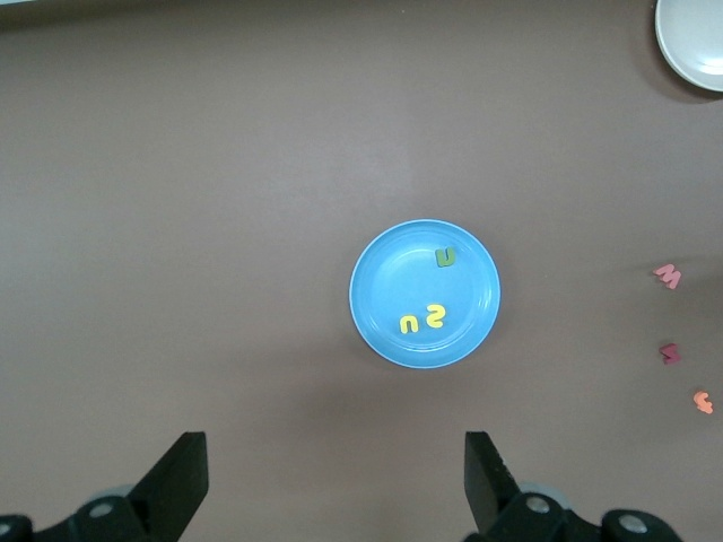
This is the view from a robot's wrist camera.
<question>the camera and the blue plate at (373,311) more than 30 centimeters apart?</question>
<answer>yes</answer>
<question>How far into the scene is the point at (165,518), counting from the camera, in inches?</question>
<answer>4.7 inches</answer>
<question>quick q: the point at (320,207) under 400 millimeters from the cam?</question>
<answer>no</answer>
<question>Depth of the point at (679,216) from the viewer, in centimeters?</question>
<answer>59.3 centimeters</answer>
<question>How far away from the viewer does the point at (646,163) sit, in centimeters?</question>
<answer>58.7 centimeters</answer>
